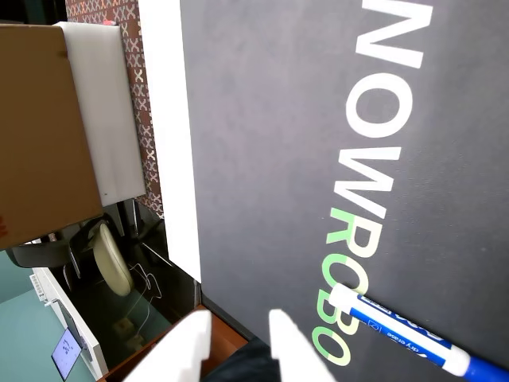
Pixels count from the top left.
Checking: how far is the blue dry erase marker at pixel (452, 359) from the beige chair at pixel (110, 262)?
Around 205cm
